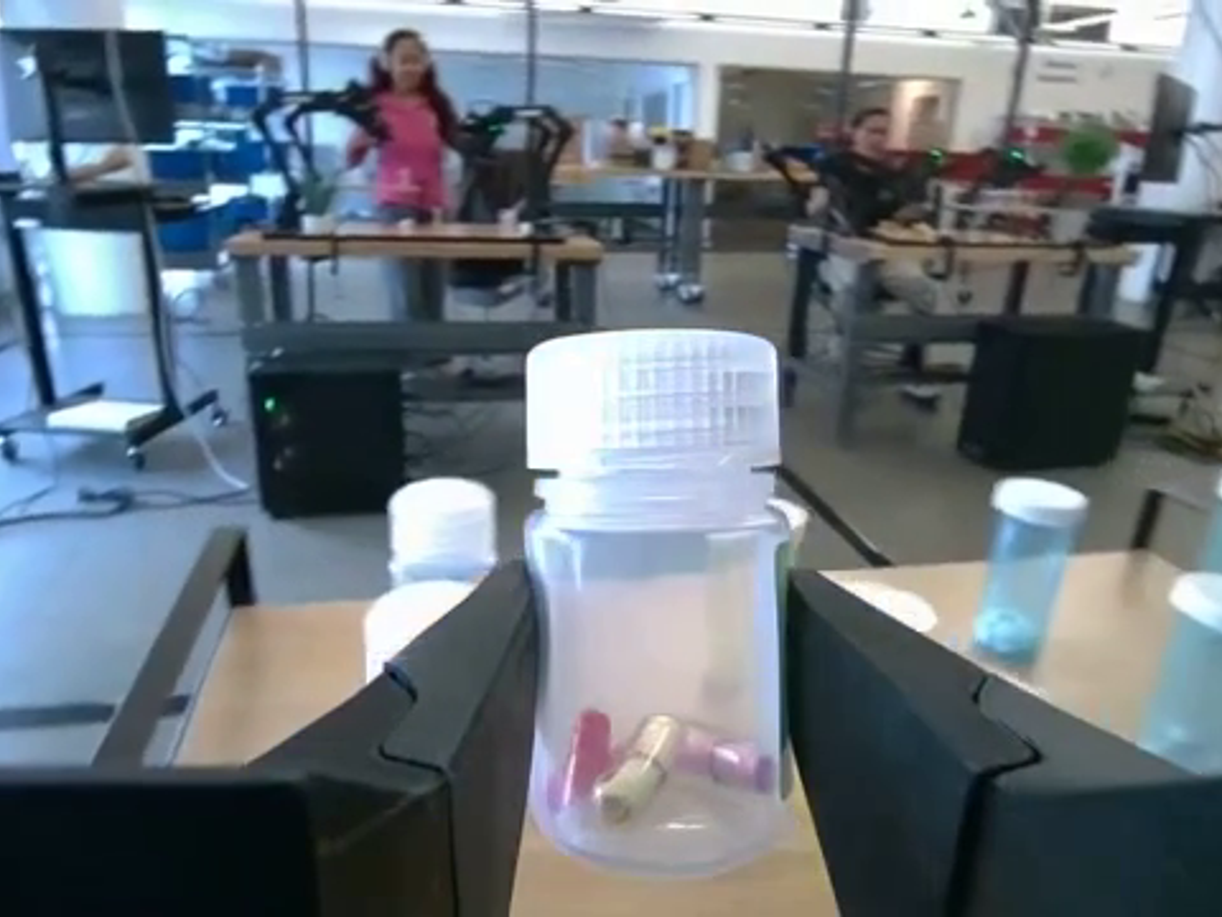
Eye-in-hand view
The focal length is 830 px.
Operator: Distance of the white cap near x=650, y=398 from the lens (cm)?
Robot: around 9.7 centimetres
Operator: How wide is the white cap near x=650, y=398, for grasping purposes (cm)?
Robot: around 1.6 centimetres
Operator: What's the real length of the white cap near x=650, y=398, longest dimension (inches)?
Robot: around 1.2 inches
